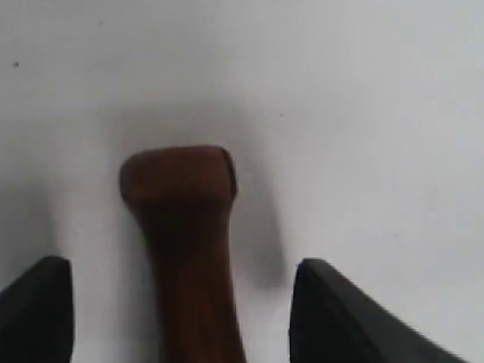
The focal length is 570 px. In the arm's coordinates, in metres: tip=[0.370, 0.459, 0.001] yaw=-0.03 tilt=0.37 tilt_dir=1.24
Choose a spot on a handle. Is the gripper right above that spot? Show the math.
Handle: pixel (178, 191)
Spot straight below the gripper: (183, 329)
Error right in the picture ≈ -0.002 m
Error up in the picture ≈ 0.029 m
Picture right, in the arm's axes = (cos(yaw), sin(yaw)) = (cos(-0.03), sin(-0.03)) = (1.000, -0.030)
Picture up, in the arm's axes = (-sin(yaw), cos(yaw)) = (0.030, 1.000)
Move = error right × picture right + error up × picture up = -0.002 × (1.000, -0.030) + 0.029 × (0.030, 1.000) = (-0.001, 0.029) m
Target = tip + move = (0.370, 0.459) + (-0.001, 0.029) = (0.369, 0.488) m
Length of the move = √((-0.001)² + 0.029²) = 0.029 m
Lined up (within 0.02 m)? 0.029 ≥ 0.02, so no
